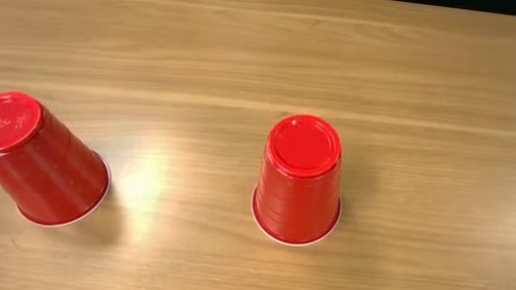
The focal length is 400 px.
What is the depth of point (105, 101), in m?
0.479
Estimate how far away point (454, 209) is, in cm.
43.5
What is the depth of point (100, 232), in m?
0.399
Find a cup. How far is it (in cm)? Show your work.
Position in the image: (56, 179)
Edge pixels: (6, 190), (63, 126)
Apparent span = sqrt((63 - 6)**2 + (190 - 126)**2) = 86 px
Physical span ~ 7.7 cm
Distance from the camera = focal length * physical span / apparent span = 400 * 7.7 / 86 = 35.8 cm
